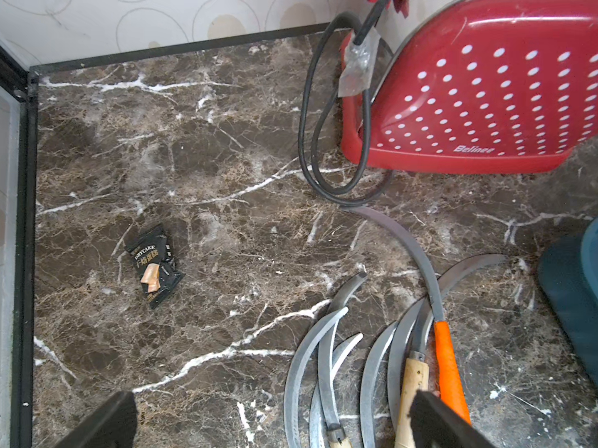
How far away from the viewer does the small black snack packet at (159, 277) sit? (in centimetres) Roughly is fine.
Approximately 31 centimetres.
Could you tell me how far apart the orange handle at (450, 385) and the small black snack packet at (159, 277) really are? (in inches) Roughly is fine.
~13 inches
